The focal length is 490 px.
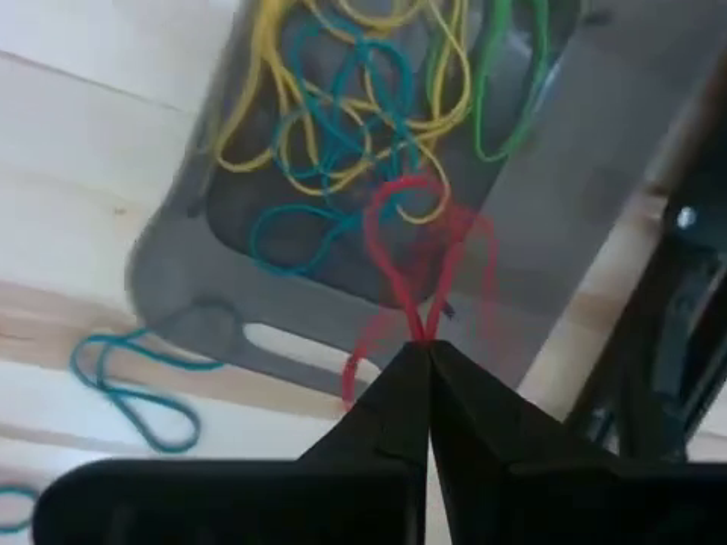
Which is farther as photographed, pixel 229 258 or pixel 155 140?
pixel 229 258

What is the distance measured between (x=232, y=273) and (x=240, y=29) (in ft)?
0.347

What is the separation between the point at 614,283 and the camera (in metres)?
0.271

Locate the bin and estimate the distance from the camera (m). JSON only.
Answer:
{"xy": [220, 227], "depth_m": 0.227}

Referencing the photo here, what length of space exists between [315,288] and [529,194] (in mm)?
117

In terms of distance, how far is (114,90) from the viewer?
0.664ft

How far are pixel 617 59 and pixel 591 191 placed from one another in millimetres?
63

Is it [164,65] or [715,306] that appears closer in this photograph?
[164,65]

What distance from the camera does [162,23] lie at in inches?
7.75

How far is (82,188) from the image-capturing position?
213 mm

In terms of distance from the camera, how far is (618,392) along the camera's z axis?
0.268 m

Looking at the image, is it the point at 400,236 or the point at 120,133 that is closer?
the point at 120,133

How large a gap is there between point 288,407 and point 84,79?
0.180 m

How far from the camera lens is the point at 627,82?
0.233 meters

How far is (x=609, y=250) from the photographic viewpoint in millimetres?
264

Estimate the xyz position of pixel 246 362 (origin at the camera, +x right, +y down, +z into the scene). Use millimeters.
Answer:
(-60, 46, 253)

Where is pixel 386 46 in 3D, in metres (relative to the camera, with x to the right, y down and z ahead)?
(0.010, -0.097, 0.210)

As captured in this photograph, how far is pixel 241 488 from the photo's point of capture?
3.6cm

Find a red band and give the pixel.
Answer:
[409,250]
